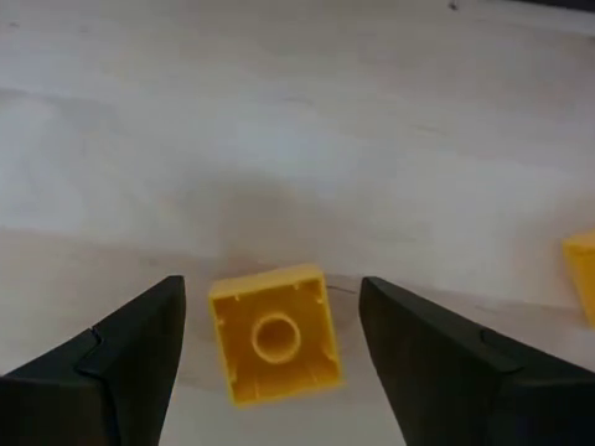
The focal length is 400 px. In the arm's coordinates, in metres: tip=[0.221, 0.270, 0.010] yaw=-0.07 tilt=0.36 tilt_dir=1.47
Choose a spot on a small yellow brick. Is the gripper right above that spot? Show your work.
Small yellow brick: at (274, 335)
Going straight down, the gripper lands at: (277, 296)
Offset right in the picture ≈ 0.000 m
Offset up in the picture ≈ -0.011 m
Picture right, in the arm's axes = (cos(yaw), sin(yaw)) = (cos(-0.07), sin(-0.07)) = (0.998, -0.070)
Picture up, in the arm's axes = (-sin(yaw), cos(yaw)) = (0.070, 0.998)
Move = offset right × picture right + offset up × picture up = 0.000 × (0.998, -0.070) + (-0.011) × (0.070, 0.998) = (-0.001, -0.011) m
Target = tip + move = (0.221, 0.270) + (-0.001, -0.011) = (0.220, 0.259) m
Distance to move = √((-0.001)² + (-0.011)²) = 0.011 m
Lined up (within 0.02 m)? 0.011 < 0.02, so yes
